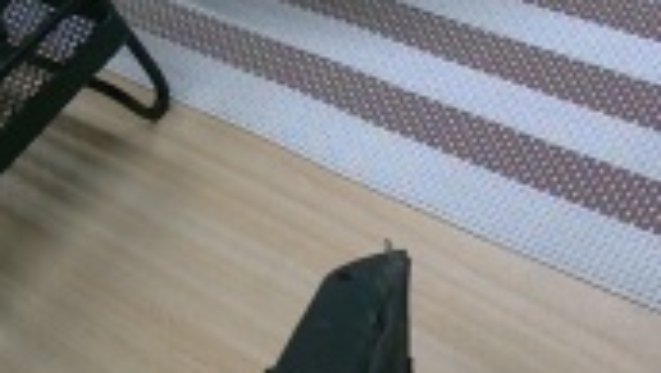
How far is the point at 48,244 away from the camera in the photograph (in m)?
0.204

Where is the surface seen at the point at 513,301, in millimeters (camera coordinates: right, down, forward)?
(34, 22, 153)

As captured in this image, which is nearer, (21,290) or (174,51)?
(21,290)

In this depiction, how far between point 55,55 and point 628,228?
12.8cm

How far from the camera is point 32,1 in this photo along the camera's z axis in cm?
20.8

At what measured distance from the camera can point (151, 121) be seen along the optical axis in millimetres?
216

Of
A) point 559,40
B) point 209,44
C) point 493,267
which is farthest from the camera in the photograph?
point 209,44

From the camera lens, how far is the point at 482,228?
165mm

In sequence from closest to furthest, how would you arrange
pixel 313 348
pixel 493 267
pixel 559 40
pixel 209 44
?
1. pixel 313 348
2. pixel 493 267
3. pixel 559 40
4. pixel 209 44

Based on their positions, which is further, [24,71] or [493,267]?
[24,71]

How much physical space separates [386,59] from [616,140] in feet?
0.199

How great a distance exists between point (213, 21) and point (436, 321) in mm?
112

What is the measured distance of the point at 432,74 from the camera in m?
0.194

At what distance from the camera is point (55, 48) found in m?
0.201

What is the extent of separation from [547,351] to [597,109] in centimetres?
5.6

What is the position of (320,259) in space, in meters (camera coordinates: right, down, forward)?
(-0.001, 0.015, 0.175)

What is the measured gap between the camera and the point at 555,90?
0.179 meters

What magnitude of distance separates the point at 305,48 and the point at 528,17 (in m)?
0.055

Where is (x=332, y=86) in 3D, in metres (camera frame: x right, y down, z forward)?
(0.001, -0.023, 0.202)

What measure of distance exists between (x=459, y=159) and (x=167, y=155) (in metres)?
0.071

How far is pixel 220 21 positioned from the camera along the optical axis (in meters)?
0.230

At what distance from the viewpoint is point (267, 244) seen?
0.598ft
